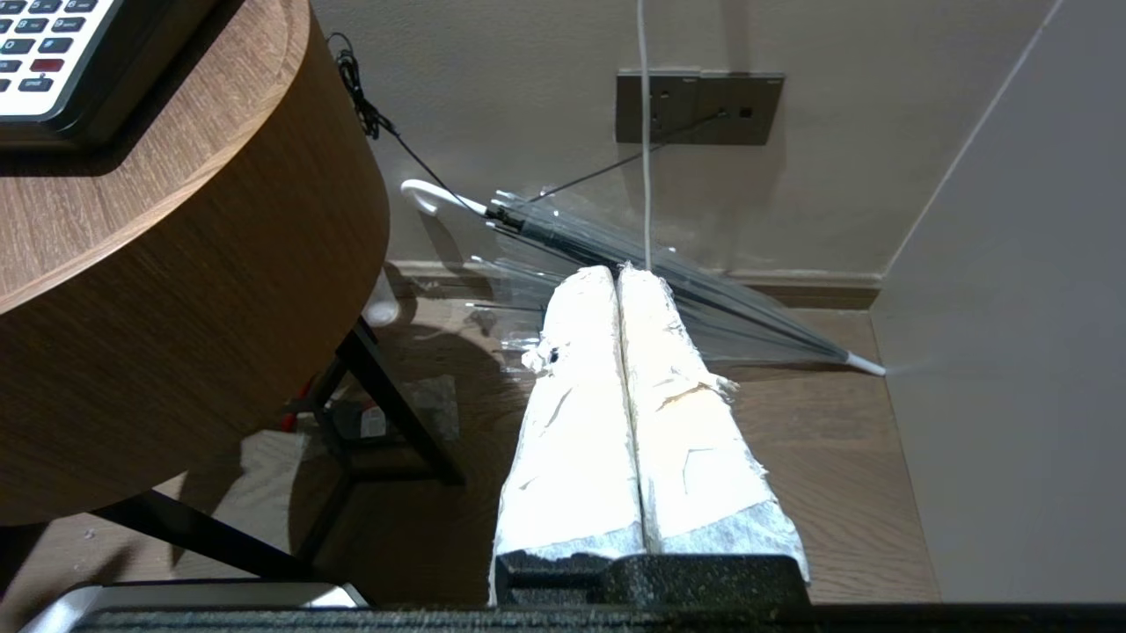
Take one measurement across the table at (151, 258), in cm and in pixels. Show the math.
Physical size ≈ 16.8 cm
Edge pixels: (87, 167), (266, 421)
Apparent size = √((266 - 87)² + (421 - 167)²) = 311 px
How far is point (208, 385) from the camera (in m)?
0.31
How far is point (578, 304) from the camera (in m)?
0.10
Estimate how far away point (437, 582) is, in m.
0.72
